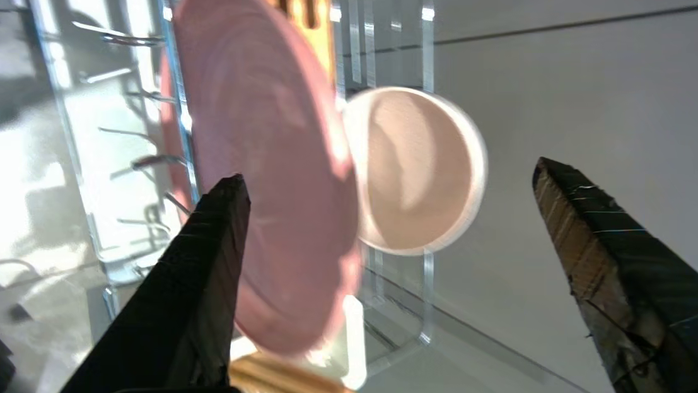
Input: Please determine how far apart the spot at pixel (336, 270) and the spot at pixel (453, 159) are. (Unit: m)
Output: 0.122 metres.
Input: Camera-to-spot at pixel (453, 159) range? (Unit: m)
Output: 0.274 metres.
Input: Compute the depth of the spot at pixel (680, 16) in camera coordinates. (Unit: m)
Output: 0.252 metres.
